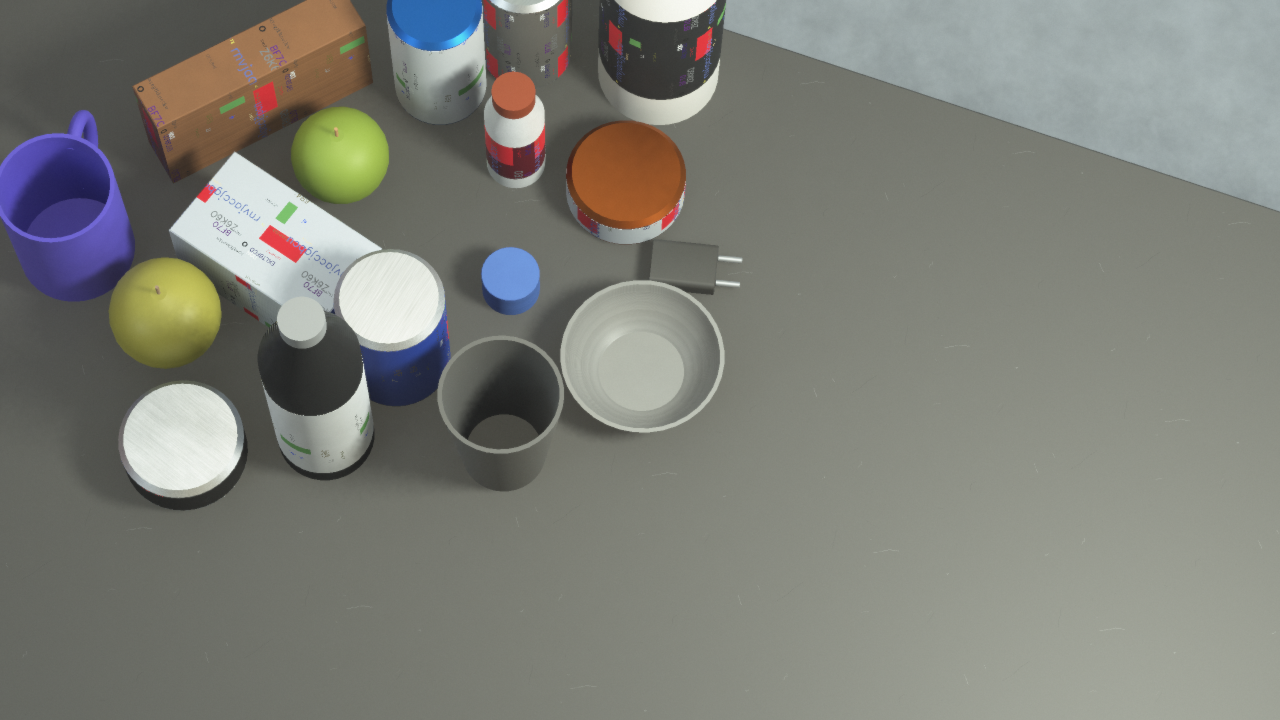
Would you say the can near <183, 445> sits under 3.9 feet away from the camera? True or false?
false
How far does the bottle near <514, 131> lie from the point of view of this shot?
6.6 feet
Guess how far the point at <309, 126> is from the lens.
6.7 feet
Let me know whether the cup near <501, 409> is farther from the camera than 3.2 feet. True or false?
true
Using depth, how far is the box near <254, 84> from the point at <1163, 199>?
2.1 feet
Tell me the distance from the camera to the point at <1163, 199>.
6.9 feet
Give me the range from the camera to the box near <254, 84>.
6.7 feet
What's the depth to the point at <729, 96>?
7.0 feet
